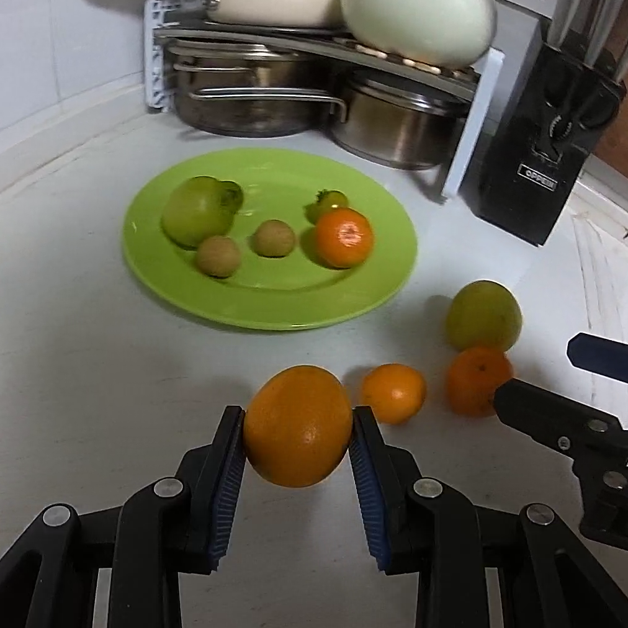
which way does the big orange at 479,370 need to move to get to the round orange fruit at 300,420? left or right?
left
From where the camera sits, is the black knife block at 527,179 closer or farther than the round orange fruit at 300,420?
farther
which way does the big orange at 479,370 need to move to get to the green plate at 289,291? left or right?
left
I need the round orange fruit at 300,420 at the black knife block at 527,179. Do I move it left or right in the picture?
right
